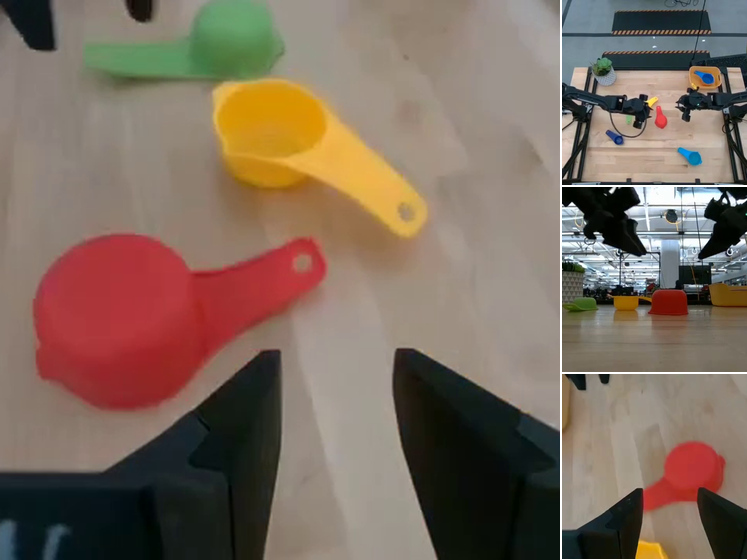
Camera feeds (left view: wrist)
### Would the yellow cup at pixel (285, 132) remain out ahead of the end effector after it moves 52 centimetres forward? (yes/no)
No

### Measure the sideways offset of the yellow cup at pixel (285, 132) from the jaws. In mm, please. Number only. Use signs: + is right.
-12

